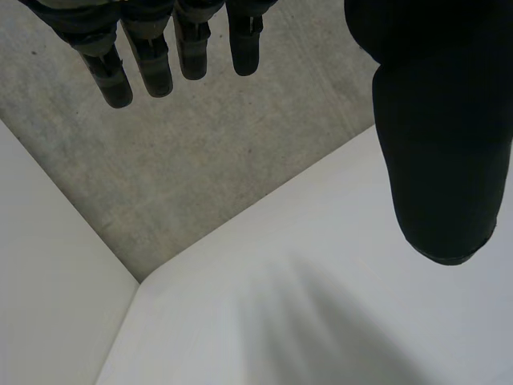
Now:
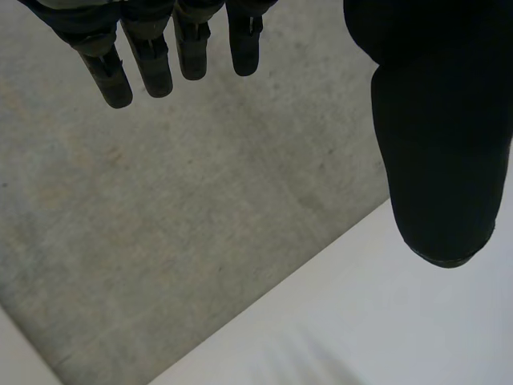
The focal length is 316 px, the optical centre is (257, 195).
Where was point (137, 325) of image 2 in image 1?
[170, 200]
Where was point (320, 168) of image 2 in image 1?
[358, 50]
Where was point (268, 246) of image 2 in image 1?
[298, 131]
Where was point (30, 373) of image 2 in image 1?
[79, 230]
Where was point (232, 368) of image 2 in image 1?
[262, 232]
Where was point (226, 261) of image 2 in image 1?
[255, 143]
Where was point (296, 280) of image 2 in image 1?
[325, 164]
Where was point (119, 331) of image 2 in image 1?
[153, 204]
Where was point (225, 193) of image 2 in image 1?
[257, 73]
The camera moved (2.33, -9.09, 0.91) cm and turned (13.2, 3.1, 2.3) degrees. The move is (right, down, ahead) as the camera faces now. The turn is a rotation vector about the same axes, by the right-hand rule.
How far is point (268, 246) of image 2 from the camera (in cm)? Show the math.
In image 1: (298, 131)
Lens distortion: small
Corrected for the turn = (298, 131) rotated by (-13.2, -3.1, -2.3) degrees = (279, 204)
Disparity in y = 204 - 246 = -42 px
Pixels from centre = 204 - 195 = 9 px
Depth = (focal length * move down - pixels from centre * move ahead) / disparity = (316 * (-9.09) - 9 * 0.91) / (-42) = (-2872.44 - 8.19) / (-42) = -2880.63 / (-42) = 68.6 cm
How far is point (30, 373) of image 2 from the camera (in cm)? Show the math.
In image 1: (79, 230)
Lens distortion: small
Corrected for the turn = (79, 230) rotated by (-13.2, -3.1, -2.3) degrees = (48, 318)
Disparity in y = 318 - 373 = -55 px
Pixels from centre = 318 - 195 = 123 px
Depth = (focal length * move down - pixels from centre * move ahead) / disparity = (316 * (-9.09) - 123 * 0.91) / (-55) = (-2872.44 - 111.93) / (-55) = -2984.37 / (-55) = 54.3 cm
